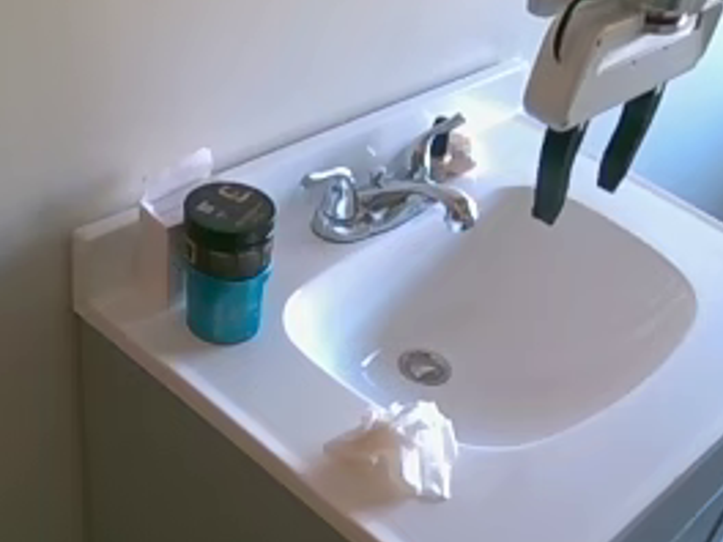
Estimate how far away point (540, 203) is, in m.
0.82
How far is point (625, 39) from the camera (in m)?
0.72
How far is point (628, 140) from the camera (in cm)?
84.6
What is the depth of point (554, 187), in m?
0.80
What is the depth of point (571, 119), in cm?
72.5
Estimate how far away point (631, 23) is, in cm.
71.3
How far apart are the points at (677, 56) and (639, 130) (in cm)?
6.4
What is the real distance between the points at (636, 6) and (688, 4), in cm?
3.4
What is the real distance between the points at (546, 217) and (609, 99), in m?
0.10
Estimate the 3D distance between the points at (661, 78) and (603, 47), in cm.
11.3
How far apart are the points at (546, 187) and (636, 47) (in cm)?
11.7
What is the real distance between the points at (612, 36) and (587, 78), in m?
0.03
